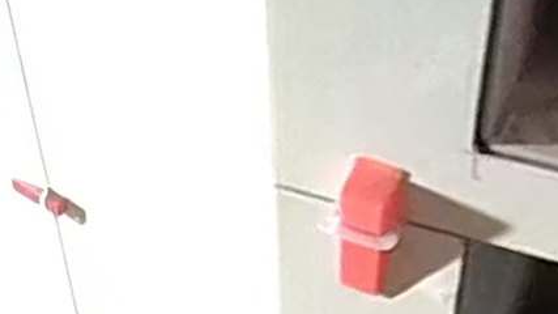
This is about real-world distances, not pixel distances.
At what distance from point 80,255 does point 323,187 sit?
0.72 metres

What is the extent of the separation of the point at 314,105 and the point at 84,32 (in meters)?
0.54

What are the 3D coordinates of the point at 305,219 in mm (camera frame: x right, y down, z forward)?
(11, 26, 394)

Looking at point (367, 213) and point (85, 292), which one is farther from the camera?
point (85, 292)

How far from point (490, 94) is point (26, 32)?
630mm

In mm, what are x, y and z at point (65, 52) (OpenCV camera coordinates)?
(-204, -100, 877)

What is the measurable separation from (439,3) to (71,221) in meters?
0.77

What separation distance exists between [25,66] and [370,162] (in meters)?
0.61

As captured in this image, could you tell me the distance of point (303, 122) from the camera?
36.7cm

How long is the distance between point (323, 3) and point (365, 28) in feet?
0.06

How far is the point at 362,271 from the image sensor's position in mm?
394

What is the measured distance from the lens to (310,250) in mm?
404

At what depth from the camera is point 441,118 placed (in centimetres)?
33.8

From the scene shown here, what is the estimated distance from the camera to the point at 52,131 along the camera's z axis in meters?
0.94

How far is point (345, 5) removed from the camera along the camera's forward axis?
0.33 meters

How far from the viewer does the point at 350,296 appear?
40.9 centimetres

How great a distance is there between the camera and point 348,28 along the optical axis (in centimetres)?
33.1

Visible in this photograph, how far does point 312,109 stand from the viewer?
36.1cm

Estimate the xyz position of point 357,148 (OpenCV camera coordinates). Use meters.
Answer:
(0.030, -0.003, 0.363)
